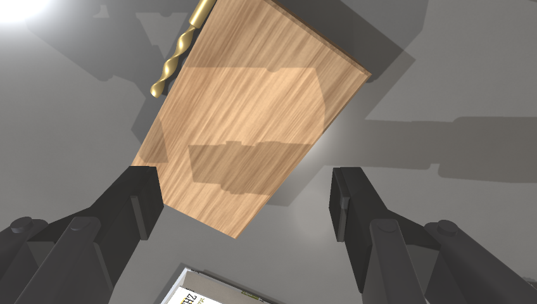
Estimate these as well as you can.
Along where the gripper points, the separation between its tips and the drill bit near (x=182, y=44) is 2 in.
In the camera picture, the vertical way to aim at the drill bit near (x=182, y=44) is up.
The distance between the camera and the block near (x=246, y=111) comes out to 5 in.
